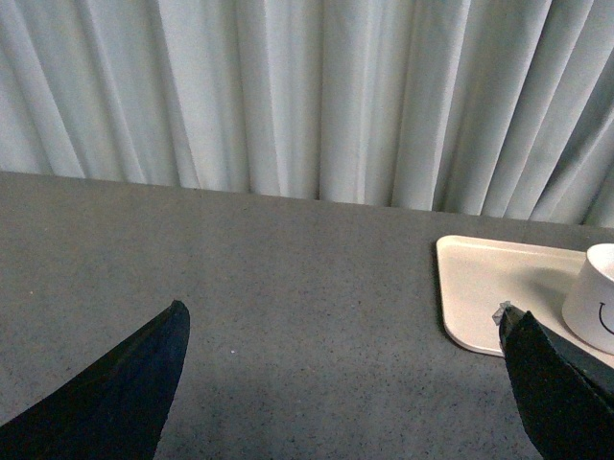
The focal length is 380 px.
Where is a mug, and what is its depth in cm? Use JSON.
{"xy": [595, 298], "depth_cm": 38.0}
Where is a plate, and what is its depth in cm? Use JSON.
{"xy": [484, 288], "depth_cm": 49.4}
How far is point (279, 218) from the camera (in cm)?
65.6
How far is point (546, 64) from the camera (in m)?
0.513
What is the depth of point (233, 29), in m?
0.589
